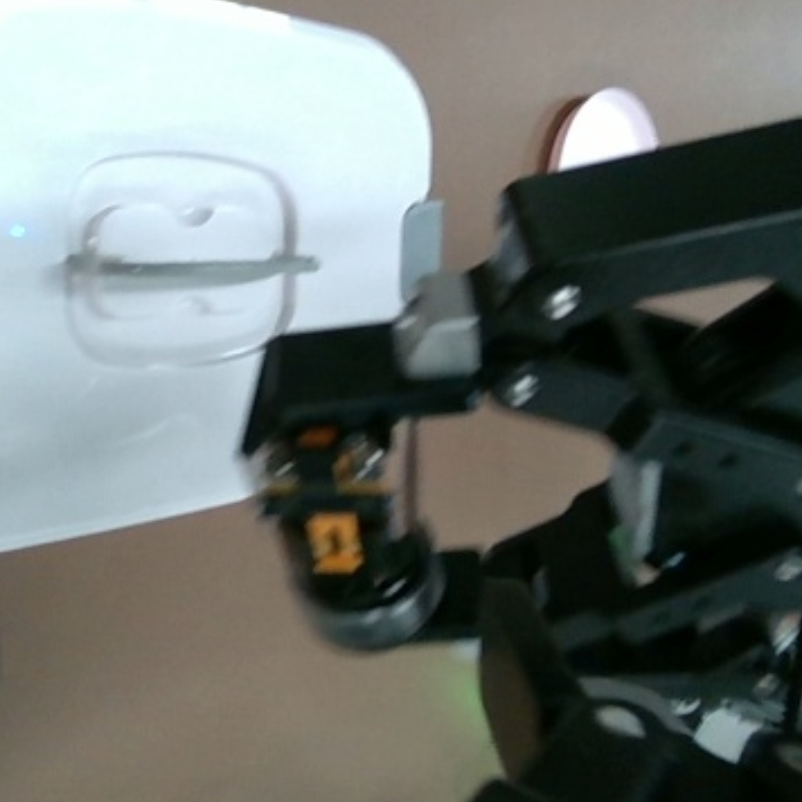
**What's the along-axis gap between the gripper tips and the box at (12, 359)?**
0.19 meters.

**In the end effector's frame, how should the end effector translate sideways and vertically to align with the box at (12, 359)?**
Left 0.10 meters; up 0.02 meters.

